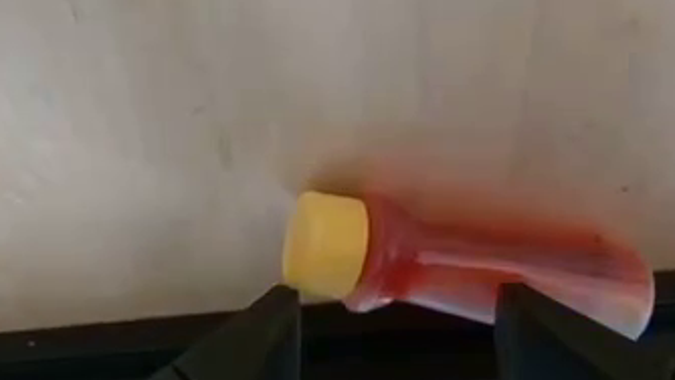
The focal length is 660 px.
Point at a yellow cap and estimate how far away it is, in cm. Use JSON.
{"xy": [326, 233], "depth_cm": 10.3}
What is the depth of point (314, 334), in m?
0.135
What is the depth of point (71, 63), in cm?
8.9
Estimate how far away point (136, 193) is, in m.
0.110
